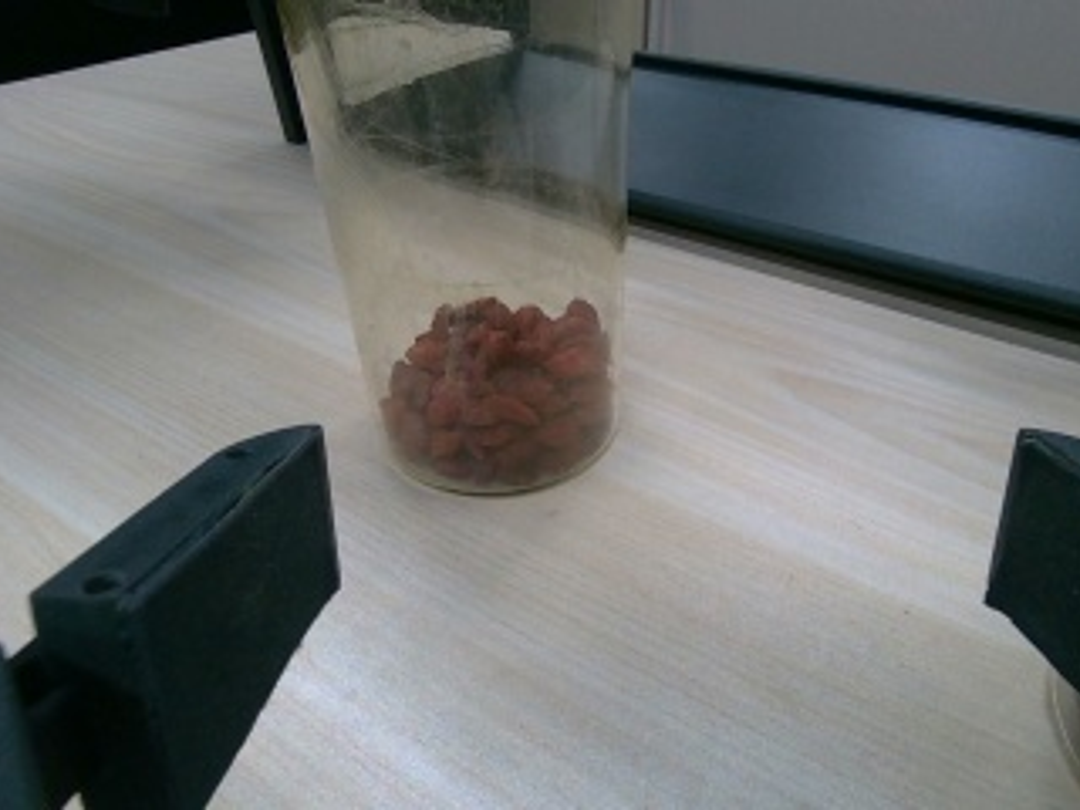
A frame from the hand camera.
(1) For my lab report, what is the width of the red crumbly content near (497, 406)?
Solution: 53mm
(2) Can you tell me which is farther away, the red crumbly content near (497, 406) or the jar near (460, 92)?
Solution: the red crumbly content
